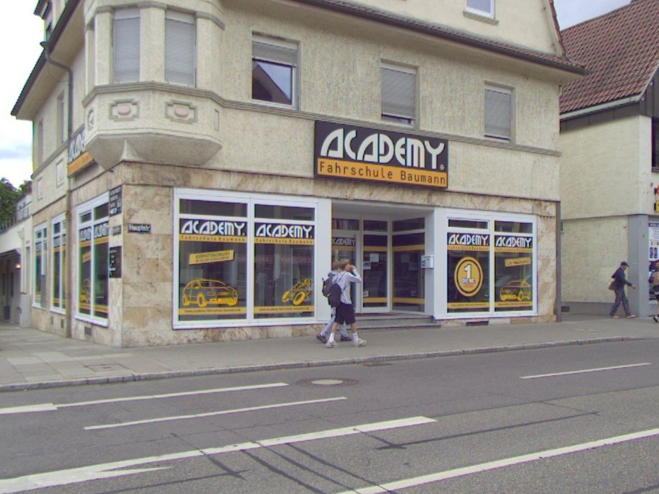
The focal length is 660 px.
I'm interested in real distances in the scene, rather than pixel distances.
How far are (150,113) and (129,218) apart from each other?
1.96 metres

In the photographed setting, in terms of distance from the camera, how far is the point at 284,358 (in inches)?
431

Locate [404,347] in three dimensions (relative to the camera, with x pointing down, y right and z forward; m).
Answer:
(1.81, 1.39, 12.30)

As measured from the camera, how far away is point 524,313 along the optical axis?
18435 millimetres

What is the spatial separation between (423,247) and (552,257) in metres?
4.63

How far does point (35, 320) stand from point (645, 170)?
67.5ft

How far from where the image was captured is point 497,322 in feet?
56.2

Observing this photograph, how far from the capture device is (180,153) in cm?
1312

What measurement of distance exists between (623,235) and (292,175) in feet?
41.5

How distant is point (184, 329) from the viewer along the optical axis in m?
13.2

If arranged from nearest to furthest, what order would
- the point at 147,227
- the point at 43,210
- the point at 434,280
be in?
the point at 147,227 < the point at 434,280 < the point at 43,210

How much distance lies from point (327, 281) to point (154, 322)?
3.49 meters

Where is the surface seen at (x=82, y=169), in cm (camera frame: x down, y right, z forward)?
(-176, -586, 1556)

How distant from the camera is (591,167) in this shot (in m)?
22.7

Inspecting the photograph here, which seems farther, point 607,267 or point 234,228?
point 607,267

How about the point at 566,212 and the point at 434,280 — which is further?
the point at 566,212

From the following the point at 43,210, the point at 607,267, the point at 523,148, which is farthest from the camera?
the point at 607,267

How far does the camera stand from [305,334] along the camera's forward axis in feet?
45.6

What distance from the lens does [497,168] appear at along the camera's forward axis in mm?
18058

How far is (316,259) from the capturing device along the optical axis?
48.9 feet

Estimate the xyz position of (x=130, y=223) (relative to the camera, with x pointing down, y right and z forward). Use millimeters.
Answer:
(-443, -3856, 12704)

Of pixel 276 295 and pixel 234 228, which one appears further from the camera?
pixel 276 295

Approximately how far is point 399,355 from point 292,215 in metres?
4.31
